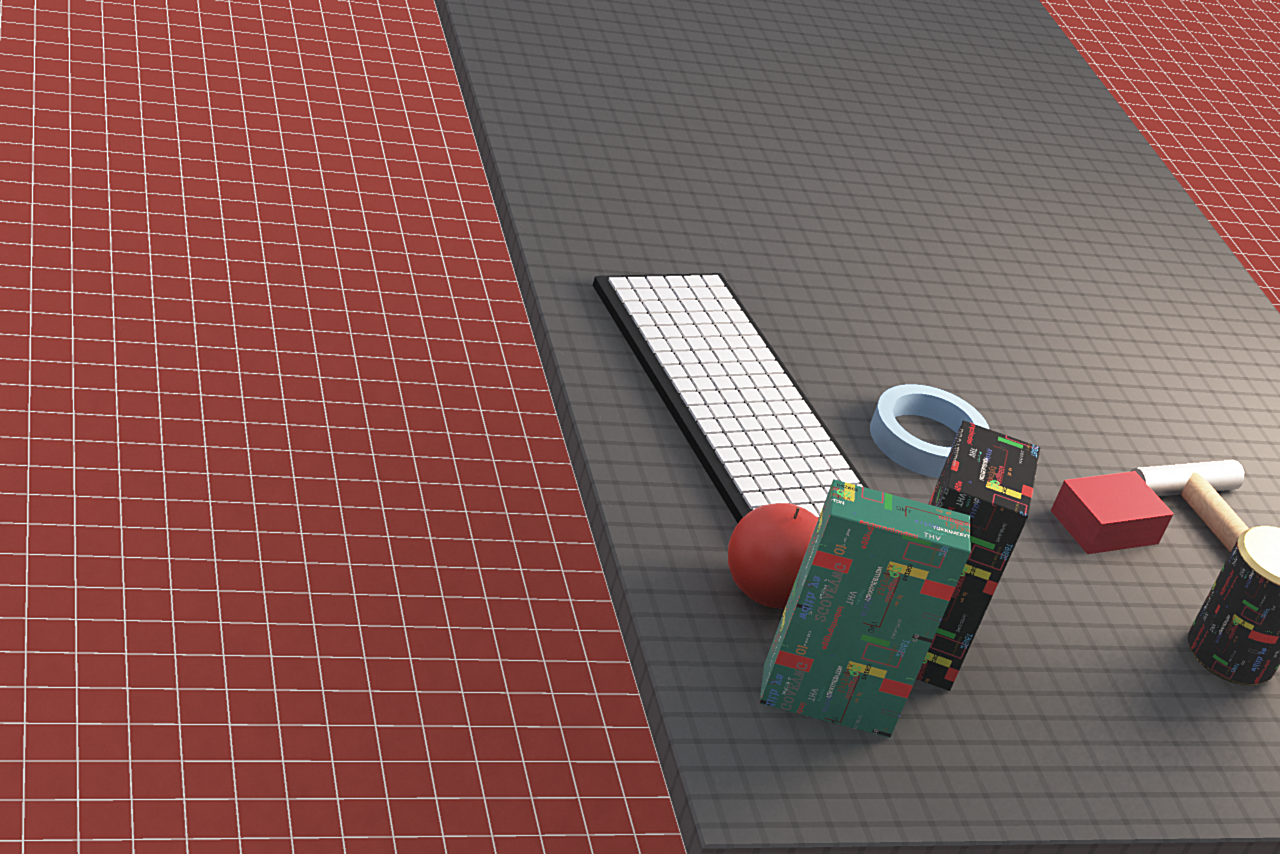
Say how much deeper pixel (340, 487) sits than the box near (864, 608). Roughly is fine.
I'd say 142 cm.

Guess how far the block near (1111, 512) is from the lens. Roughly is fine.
174 cm, roughly.

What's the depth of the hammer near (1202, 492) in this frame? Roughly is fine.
The camera is 182 cm from the hammer near (1202, 492).

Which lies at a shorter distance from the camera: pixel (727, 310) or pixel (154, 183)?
Going with pixel (727, 310).

